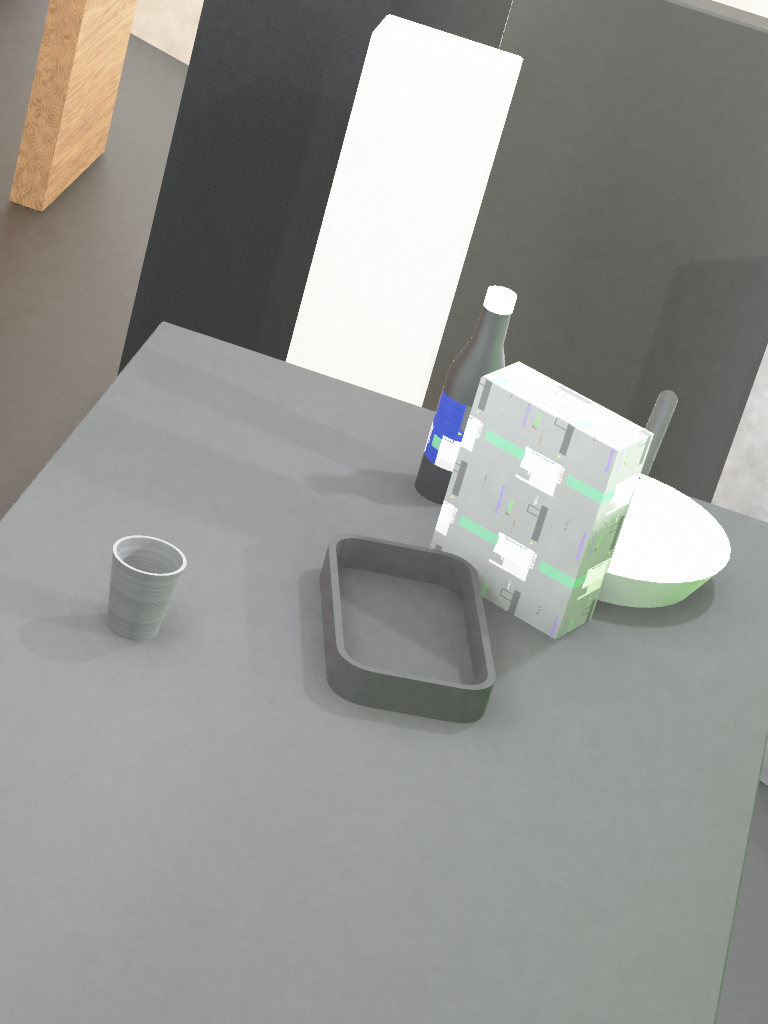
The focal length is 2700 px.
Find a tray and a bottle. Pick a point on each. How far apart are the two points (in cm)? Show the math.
Tray: pixel (405, 629), depth: about 251.6 cm
Bottle: pixel (463, 393), depth: about 270.1 cm
Offset in the image plane: about 23.6 cm
Depth offset = 270.1 - 251.6 = 18.5 cm
Distance = sqrt(offset in the image plane^2 + depth offset^2) = sqrt(23.6^2 + 18.5^2) = 30.0 cm
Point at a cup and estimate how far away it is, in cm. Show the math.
Position in the image: (142, 585)
Edge pixels: (116, 634), (157, 538)
Apparent size = sqrt((157 - 116)^2 + (634 - 538)^2) = 104 px
Physical size: about 9.3 cm
Distance from the camera = focal length * physical size / apparent size = 2700 * 9.3 / 104 = 241.4 cm
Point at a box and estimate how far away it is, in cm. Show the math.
Position in the image: (540, 496)
Edge pixels: (499, 606), (572, 390)
Apparent size = sqrt((572 - 499)^2 + (606 - 390)^2) = 228 px
Physical size: about 22.2 cm
Distance from the camera = focal length * physical size / apparent size = 2700 * 22.2 / 228 = 262.9 cm
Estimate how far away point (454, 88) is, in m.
3.80
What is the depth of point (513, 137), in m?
4.04
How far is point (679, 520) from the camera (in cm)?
280.9
